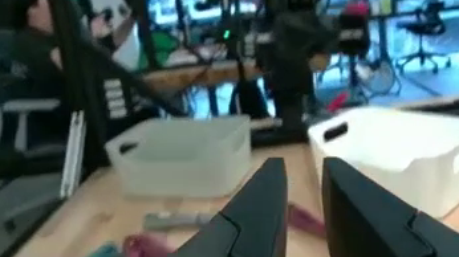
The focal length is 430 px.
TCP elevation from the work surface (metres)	0.222
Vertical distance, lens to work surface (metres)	0.270
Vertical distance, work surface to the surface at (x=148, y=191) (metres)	0.018
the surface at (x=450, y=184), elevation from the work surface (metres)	0.038
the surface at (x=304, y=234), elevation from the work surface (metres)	0.000
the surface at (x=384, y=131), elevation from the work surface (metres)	0.047
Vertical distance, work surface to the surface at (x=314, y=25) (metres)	0.212
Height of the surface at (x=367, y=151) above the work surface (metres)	0.017
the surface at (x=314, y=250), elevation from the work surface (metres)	0.000
